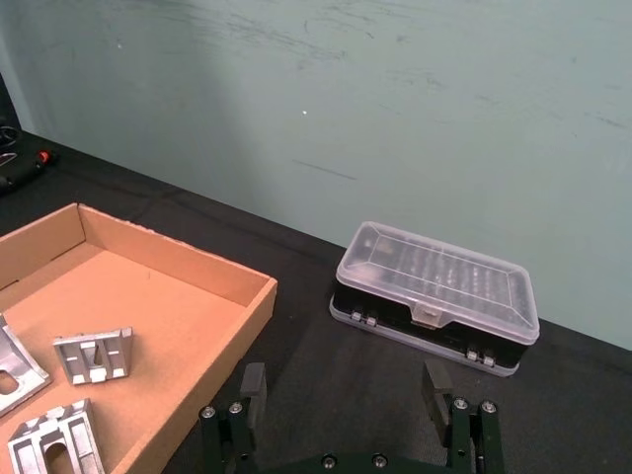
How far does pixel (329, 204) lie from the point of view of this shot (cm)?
about 72.6 cm
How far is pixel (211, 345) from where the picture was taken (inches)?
about 11.5 in
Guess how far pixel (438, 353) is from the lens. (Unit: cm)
about 31.2 cm
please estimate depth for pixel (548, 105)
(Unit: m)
about 0.507 m
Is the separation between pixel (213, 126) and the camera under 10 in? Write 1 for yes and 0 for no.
0
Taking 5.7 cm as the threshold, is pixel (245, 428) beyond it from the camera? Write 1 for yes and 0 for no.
1
